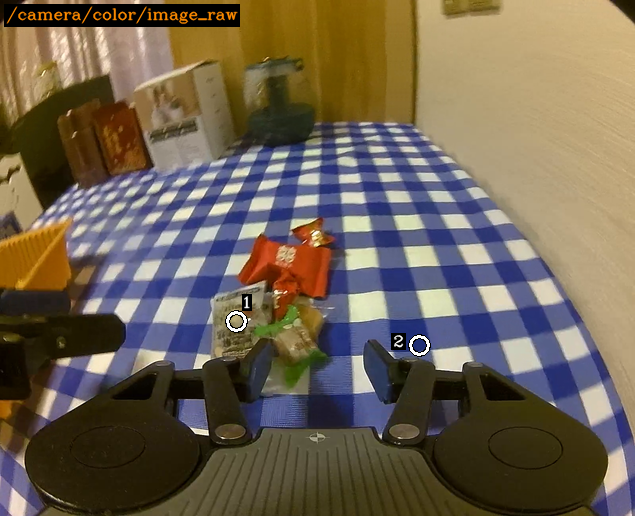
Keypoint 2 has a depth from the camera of 19.0 cm.
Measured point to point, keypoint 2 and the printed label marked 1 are 12.4 cm apart.
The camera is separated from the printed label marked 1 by 19.1 cm.
